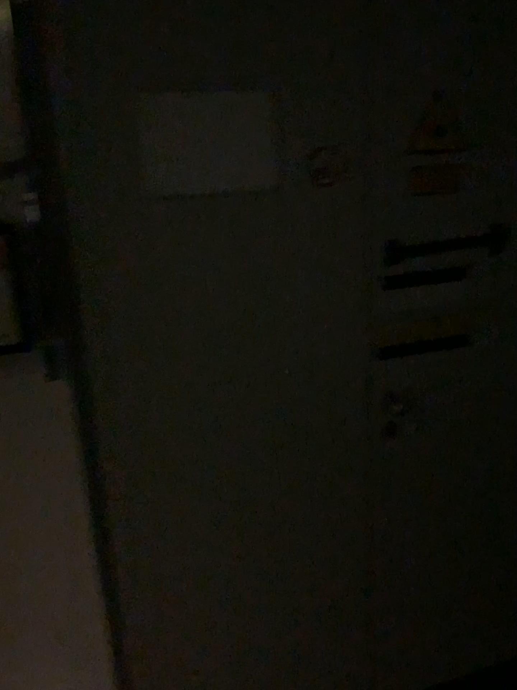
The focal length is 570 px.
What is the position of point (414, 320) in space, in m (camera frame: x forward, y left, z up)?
(1.49, -0.41, 0.04)

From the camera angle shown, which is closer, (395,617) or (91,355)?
(91,355)

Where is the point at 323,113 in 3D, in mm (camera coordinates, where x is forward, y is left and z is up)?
(1294, -149, 506)

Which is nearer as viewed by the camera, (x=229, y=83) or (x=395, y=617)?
(x=229, y=83)

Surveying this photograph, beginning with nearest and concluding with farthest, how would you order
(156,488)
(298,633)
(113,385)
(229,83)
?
1. (229,83)
2. (113,385)
3. (156,488)
4. (298,633)

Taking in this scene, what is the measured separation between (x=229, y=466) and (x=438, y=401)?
1.99ft

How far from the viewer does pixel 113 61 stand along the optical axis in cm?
114

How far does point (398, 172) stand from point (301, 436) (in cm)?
70

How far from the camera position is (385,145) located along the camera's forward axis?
1354 millimetres

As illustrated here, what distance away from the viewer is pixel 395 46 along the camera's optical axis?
1302mm

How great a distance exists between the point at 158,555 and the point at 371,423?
25.3 inches

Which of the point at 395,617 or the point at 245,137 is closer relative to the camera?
the point at 245,137

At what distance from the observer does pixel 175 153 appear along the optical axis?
1220mm

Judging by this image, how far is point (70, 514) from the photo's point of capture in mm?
1356

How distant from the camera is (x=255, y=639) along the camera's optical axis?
1.59 m

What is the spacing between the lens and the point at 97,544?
1.39m

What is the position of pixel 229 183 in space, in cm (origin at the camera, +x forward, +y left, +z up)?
(127, 6, 34)

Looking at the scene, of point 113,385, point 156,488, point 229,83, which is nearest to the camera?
point 229,83

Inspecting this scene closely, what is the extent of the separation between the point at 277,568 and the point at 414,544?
0.42 meters

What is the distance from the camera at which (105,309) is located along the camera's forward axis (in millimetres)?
1257

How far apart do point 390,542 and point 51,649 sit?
94 cm

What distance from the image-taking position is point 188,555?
146 centimetres

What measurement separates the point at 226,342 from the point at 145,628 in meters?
0.78
